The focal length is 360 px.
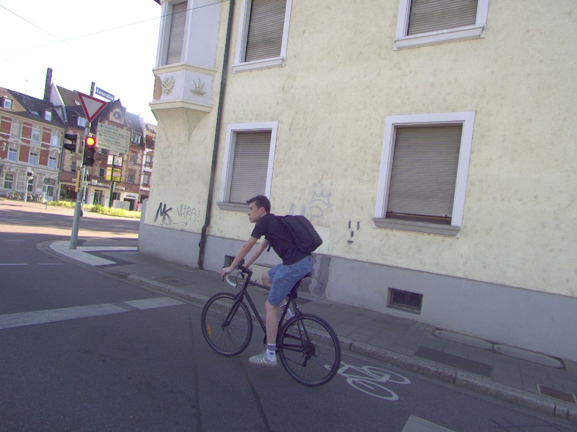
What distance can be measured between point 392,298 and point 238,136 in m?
5.26

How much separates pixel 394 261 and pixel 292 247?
3.69 meters

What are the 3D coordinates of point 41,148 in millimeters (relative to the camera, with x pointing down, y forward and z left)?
(-9447, 52119, 35931)

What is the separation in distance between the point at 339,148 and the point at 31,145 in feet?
192

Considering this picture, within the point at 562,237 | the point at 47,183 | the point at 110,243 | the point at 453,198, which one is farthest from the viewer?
the point at 47,183

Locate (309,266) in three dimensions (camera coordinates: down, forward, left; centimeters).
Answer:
(47, 345, -20)

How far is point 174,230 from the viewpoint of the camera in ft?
31.6

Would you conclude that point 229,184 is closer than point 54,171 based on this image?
Yes

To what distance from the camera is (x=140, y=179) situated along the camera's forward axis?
218 feet

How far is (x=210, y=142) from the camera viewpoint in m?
9.26

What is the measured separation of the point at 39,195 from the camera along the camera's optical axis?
52.4m

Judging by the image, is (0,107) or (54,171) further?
(54,171)

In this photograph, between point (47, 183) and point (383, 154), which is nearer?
point (383, 154)

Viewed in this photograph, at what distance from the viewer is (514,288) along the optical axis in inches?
219

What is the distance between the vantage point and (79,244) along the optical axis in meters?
11.3

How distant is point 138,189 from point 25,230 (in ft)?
184

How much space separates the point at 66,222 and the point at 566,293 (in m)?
21.6

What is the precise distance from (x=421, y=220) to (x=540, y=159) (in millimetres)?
2007

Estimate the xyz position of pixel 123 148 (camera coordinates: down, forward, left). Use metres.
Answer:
(-2.00, 11.07, 5.08)

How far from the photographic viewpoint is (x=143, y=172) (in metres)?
67.0

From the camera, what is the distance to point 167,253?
31.8 ft

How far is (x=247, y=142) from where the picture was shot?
347 inches

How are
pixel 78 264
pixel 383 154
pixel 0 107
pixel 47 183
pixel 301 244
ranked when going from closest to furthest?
pixel 301 244, pixel 383 154, pixel 78 264, pixel 0 107, pixel 47 183
